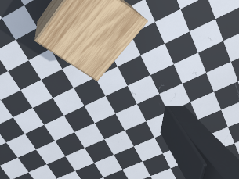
<question>Not the pixel distance, the real one: how far is the block located at (88, 24) from the point at (218, 31) in m?</question>
<answer>0.112</answer>
<question>Where along the depth axis is the block located at (88, 24), counting from the camera in m?</question>
<answer>0.170</answer>
<question>Give an estimate of the distance between the point at (2, 121) and the point at (128, 75). Measure in m.</question>
<answer>0.109</answer>
